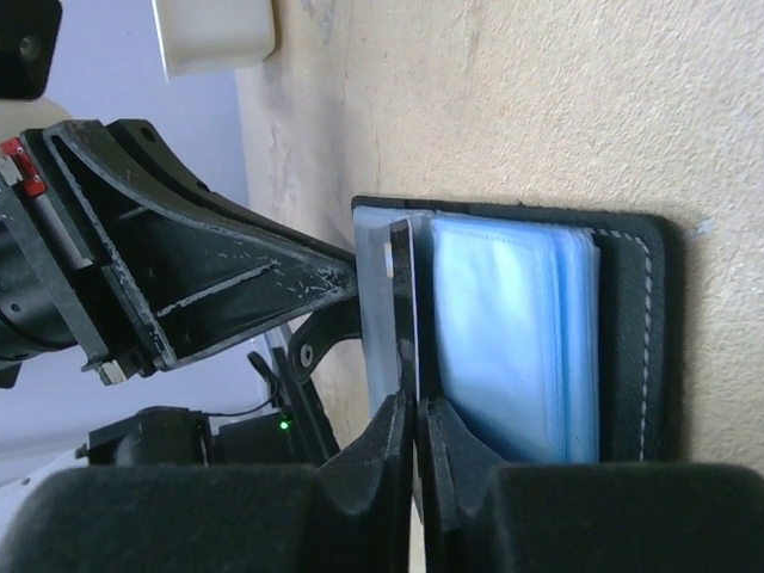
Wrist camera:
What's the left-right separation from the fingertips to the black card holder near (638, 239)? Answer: right: 3.6 centimetres
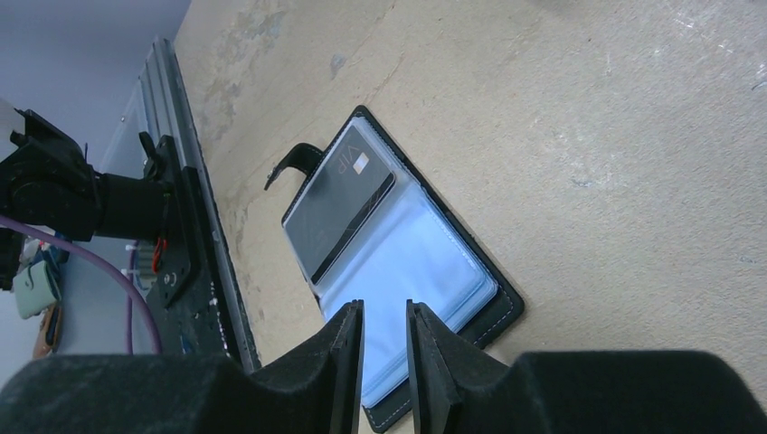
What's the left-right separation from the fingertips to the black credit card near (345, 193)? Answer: left: 2.6 centimetres
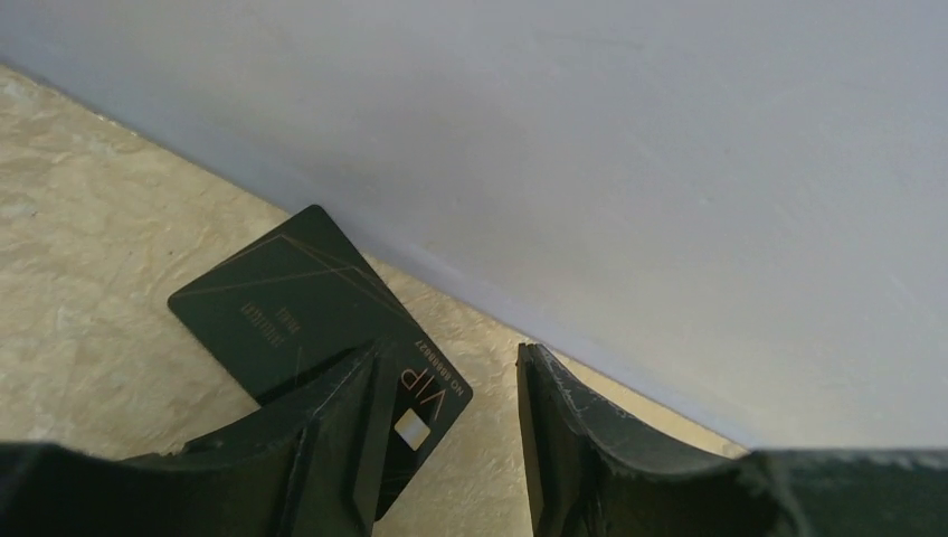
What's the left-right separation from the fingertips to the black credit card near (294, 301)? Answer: left: 4.7 centimetres
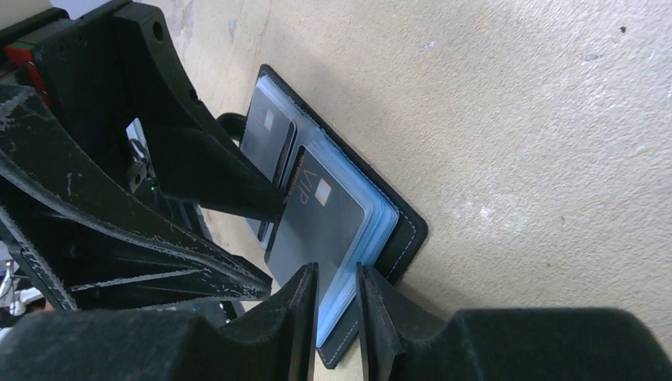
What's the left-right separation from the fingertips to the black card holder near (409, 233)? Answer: right: 2.9 centimetres
